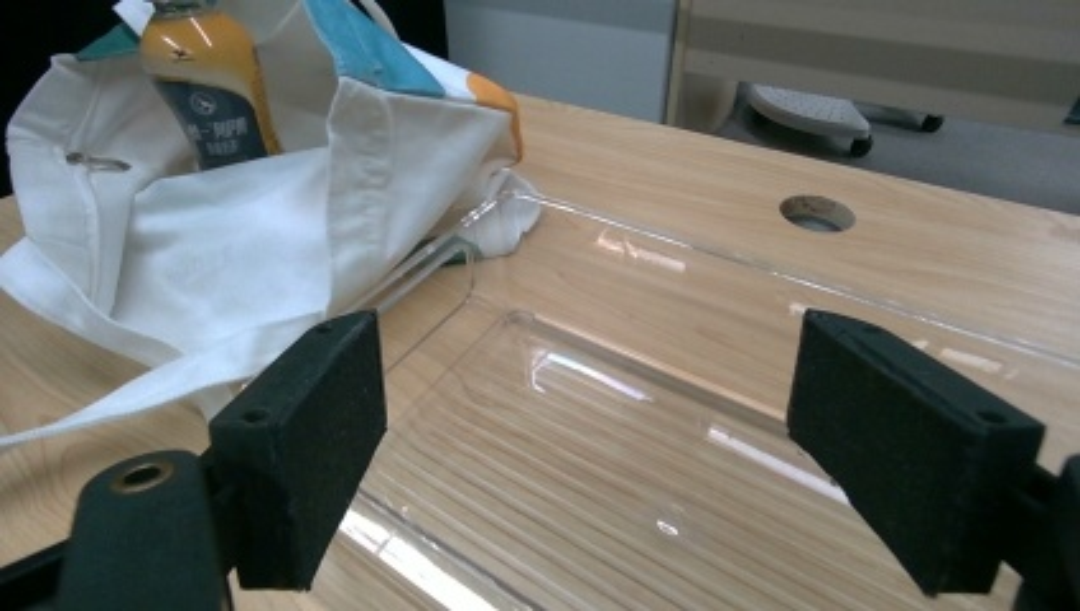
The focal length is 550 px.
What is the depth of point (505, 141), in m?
0.346
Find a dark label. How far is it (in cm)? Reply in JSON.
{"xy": [215, 113], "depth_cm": 31.7}
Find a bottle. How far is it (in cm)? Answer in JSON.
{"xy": [197, 47], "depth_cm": 29.8}
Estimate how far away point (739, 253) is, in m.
0.353
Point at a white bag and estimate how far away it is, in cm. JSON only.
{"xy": [184, 263], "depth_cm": 31.5}
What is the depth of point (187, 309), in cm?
31.1
